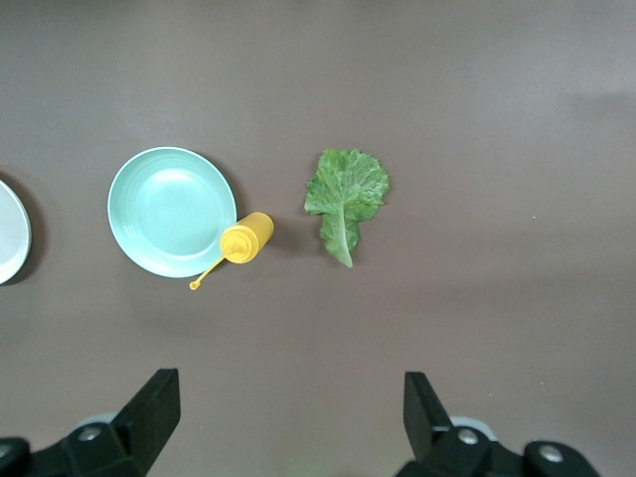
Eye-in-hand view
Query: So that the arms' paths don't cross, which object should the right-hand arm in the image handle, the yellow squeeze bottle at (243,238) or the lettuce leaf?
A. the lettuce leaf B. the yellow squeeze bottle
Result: A
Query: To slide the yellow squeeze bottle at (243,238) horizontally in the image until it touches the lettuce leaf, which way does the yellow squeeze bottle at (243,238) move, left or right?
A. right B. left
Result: A
